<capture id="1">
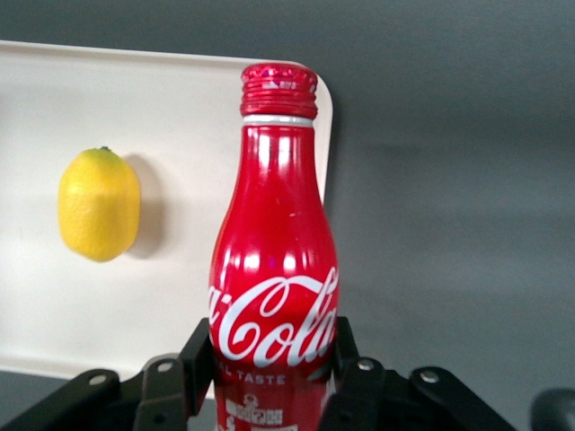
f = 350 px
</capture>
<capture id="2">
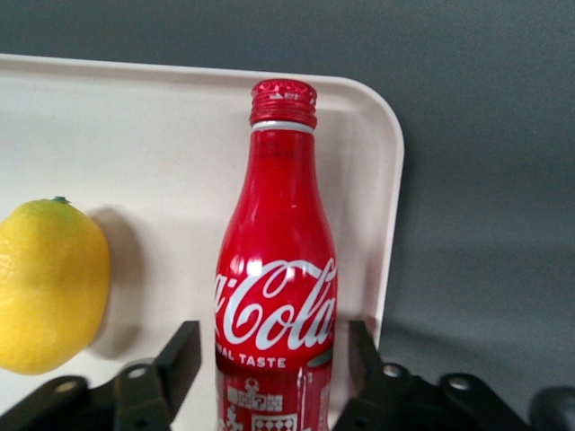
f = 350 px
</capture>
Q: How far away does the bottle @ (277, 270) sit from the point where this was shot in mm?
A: ~131 millimeters
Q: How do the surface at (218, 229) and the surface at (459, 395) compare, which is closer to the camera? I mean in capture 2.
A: the surface at (459, 395)
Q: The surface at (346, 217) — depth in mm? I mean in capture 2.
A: ~177 millimeters
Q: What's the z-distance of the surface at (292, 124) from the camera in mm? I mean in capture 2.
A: ~143 millimeters
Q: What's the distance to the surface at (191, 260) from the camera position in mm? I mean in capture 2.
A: ~188 millimeters
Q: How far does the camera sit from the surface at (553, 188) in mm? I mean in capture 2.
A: ~165 millimeters
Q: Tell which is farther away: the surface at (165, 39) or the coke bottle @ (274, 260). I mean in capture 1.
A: the surface at (165, 39)
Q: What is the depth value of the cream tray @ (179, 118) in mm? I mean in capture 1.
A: ~268 millimeters
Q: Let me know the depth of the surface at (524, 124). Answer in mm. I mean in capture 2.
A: ~167 millimeters
